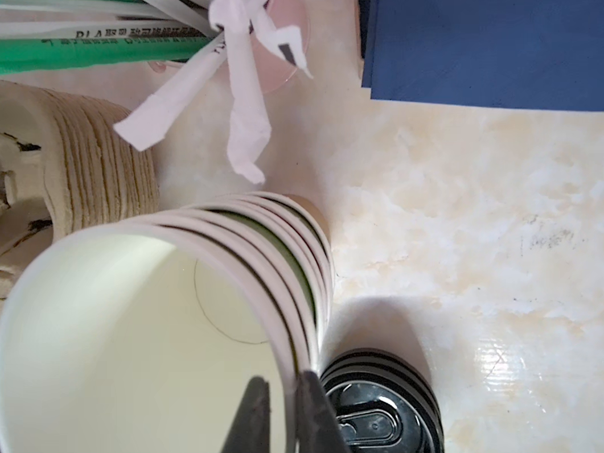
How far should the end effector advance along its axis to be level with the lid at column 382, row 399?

Around 11 cm forward.

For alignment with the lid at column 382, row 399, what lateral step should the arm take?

7 cm right to line up with the lid at column 382, row 399.

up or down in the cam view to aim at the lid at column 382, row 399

Down, in the image.

